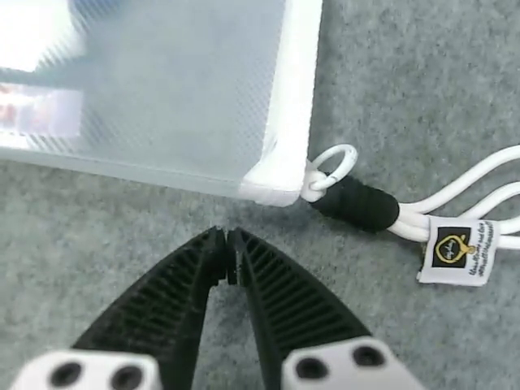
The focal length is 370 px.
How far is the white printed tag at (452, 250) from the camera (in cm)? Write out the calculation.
Real size ≈ 2.8 cm
Edges: (427, 249), (494, 254)
Apparent size = √((494 − 427)² + (254 − 249)²) = 67 px
Distance from the camera = focal length × real size / apparent size = 370 × 2.8 / 67 = 15.5 cm
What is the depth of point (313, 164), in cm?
14.2
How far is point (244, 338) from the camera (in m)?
0.137
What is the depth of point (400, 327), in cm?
14.8
